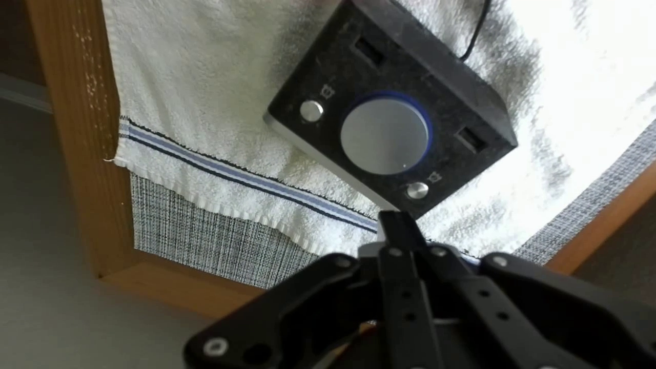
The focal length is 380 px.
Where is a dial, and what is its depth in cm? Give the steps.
Position in the image: (386, 135)
Edge pixels: (346, 155), (423, 117)
Size in the image = sqrt((423 - 346)^2 + (155 - 117)^2) = 86 px
True size: about 3.9 cm
Depth = focal length * true size / size in the image = 380 * 3.9 / 86 = 17.2 cm
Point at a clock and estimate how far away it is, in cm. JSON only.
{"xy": [392, 108], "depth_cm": 15.8}
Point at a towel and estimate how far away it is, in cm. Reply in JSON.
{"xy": [215, 92], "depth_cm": 24.2}
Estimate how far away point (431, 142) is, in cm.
16.8
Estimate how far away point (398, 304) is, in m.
0.09
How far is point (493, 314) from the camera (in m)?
0.09
